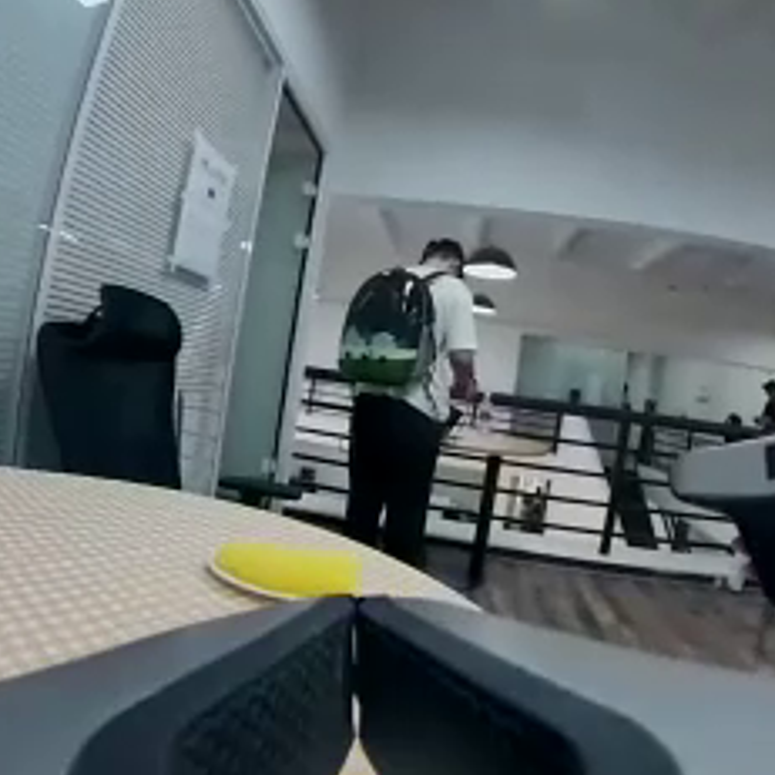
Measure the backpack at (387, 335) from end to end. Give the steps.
Real span ≈ 43.2 cm
Opposite edges: (382, 382), (395, 269)
Span in pixels = √((395 − 382)² + (382 − 269)²) = 114 px
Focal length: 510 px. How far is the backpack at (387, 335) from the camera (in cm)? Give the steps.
Depth = focal length × real span / span in pixels = 510 × 43.2 / 114 = 193.3 cm
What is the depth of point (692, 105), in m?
2.659
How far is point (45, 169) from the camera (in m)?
1.029
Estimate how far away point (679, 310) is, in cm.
416.5
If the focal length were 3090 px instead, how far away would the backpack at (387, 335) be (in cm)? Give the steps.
Depth = focal length × real span / span in pixels = 3090 × 43.2 / 114 = 1170.9 cm
